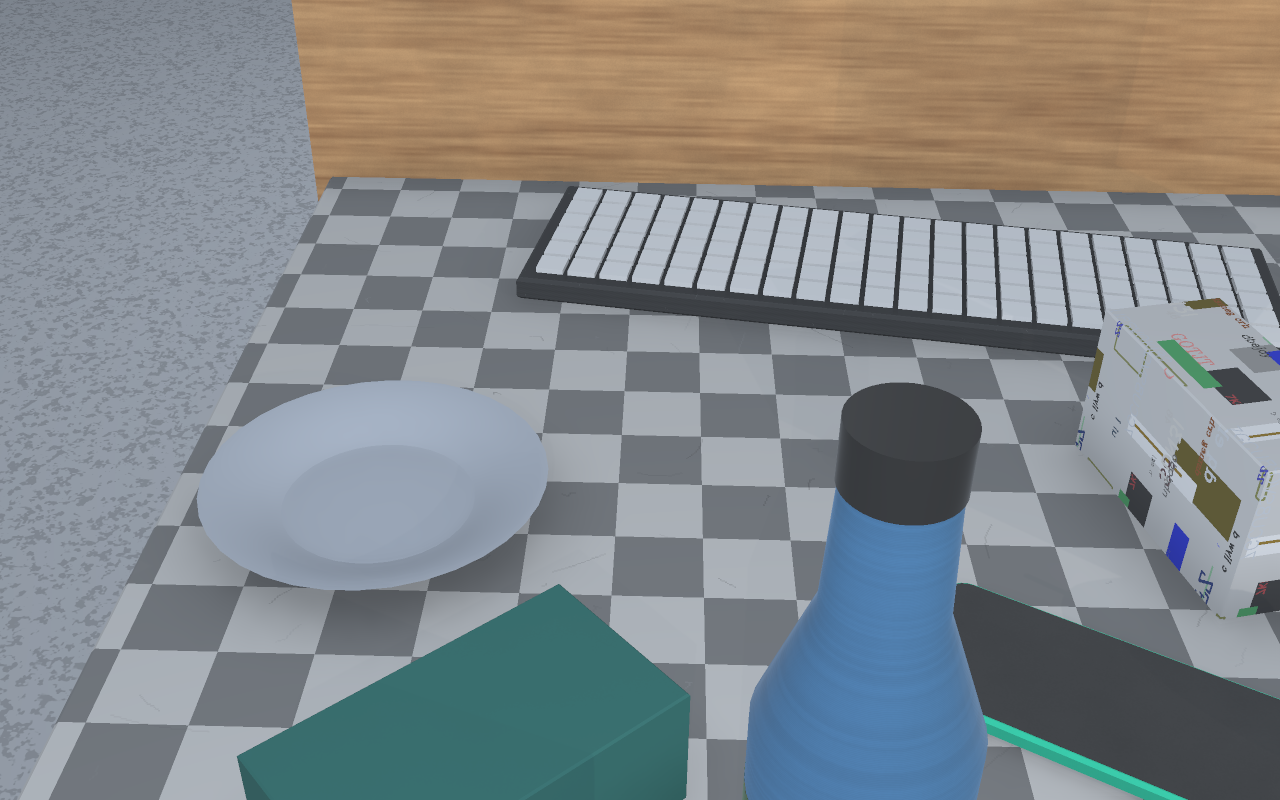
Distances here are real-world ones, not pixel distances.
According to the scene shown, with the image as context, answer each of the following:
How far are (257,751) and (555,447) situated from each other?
0.865ft

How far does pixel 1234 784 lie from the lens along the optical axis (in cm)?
49.7

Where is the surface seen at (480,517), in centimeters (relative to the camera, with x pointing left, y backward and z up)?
(7.2, -62.1, -5.3)

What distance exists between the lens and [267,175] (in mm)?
2608

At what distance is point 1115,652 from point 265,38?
10.005 ft

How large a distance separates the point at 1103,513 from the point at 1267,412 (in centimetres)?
9.5

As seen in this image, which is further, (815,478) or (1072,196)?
(1072,196)

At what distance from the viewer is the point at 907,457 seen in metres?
0.28

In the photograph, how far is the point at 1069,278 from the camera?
2.603 ft

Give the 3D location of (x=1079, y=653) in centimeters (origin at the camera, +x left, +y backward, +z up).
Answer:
(-17.7, -55.2, -10.2)

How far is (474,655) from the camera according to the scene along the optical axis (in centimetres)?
48.3

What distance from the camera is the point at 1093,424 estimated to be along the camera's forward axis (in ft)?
2.18

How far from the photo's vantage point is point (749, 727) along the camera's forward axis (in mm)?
347

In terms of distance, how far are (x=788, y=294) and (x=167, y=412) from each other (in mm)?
1395

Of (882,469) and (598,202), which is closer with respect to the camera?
(882,469)

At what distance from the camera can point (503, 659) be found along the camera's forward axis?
18.97 inches

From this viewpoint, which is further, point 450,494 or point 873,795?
point 450,494

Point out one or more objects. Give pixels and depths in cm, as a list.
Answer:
- keyboard (877, 271): 80.0 cm
- box (1193, 443): 58.4 cm
